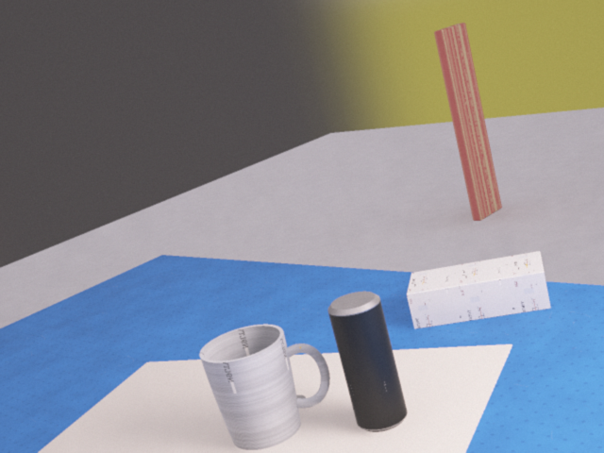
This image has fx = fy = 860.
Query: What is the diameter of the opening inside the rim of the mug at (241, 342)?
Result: 3in.
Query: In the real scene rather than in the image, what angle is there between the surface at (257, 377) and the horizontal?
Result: 87°.
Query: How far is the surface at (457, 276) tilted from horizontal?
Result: 0°.
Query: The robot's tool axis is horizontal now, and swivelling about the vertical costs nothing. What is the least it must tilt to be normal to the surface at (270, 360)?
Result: 2°.
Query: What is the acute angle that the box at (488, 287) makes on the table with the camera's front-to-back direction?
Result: 75°.
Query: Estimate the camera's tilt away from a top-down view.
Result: 76°.
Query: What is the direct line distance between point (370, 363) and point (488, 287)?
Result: 11in.
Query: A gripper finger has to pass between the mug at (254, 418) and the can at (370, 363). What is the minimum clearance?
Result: 1in.
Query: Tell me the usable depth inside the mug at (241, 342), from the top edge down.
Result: 4in.
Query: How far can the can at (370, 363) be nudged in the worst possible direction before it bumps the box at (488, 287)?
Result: 8in.
